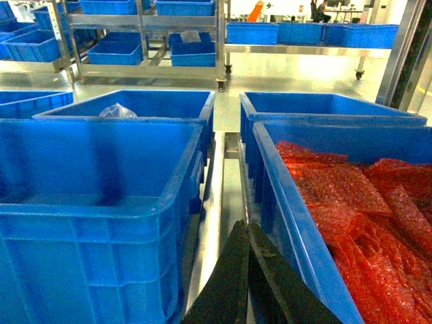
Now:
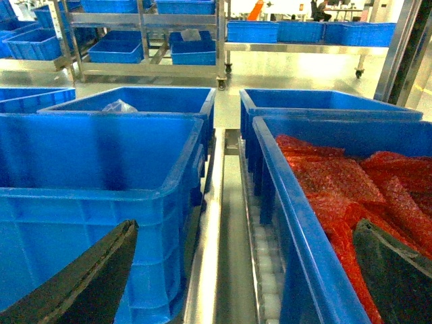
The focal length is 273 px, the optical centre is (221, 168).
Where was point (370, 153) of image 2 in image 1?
[373, 160]
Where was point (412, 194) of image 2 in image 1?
[418, 203]
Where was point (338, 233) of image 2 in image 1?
[343, 248]
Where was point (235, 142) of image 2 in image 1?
[235, 145]
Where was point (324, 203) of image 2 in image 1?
[327, 214]
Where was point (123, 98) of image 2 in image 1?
[122, 102]
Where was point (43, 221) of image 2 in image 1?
[33, 238]
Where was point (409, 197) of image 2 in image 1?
[415, 207]
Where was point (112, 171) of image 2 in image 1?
[109, 178]
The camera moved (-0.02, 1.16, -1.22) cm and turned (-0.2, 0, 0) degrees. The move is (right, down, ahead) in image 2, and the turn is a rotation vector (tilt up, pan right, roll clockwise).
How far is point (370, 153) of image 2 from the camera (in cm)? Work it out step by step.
In image 1: (373, 160)
Lens distortion: small
Without the rotation = (373, 160) rotated by (0.2, 0, 0) degrees = (373, 159)
Parallax in y = 159 − 153 = 6 px, too small to triangulate
Depth ≈ 57.4 cm
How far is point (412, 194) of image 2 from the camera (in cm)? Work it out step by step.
In image 1: (418, 203)
Lens distortion: small
Without the rotation = (418, 203) rotated by (0.2, 0, 0) degrees = (418, 202)
Parallax in y = 202 − 194 = 8 px, too small to triangulate
Depth ≈ 45.0 cm
